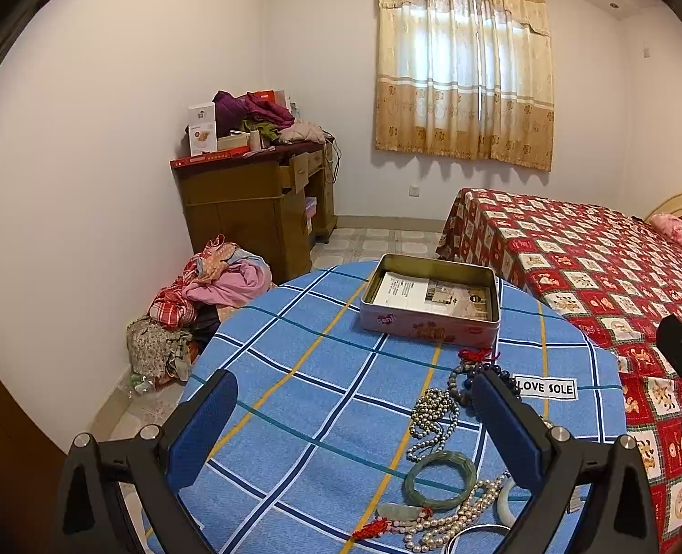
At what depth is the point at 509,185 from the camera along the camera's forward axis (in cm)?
201.1

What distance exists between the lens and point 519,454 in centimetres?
5.9

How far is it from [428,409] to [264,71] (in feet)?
8.55

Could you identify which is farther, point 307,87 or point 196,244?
point 307,87

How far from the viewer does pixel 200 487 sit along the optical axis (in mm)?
190

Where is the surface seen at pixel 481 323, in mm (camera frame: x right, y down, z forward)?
(185, 60, 336)

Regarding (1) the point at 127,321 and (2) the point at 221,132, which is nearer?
(1) the point at 127,321

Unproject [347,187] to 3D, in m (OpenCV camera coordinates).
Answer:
(0.050, -0.760, 2.325)

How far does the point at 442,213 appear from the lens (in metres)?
2.28

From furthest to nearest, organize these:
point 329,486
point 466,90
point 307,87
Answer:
point 307,87 → point 466,90 → point 329,486

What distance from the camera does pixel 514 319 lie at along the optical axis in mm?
389

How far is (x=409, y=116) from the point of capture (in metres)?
1.88

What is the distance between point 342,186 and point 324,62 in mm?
1108

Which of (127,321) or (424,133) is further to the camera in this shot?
(424,133)

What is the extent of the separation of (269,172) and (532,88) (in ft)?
7.01

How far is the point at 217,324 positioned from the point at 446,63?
2.32 meters

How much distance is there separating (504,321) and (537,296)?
0.729ft

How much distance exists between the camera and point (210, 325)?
113.6 cm

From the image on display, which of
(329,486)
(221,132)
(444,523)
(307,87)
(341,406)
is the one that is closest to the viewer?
(444,523)

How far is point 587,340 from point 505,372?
171 millimetres

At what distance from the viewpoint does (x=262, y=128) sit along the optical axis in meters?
1.37

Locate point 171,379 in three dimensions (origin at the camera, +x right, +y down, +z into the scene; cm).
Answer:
(-74.1, 43.2, 100.7)

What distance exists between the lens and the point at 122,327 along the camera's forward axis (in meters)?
0.92
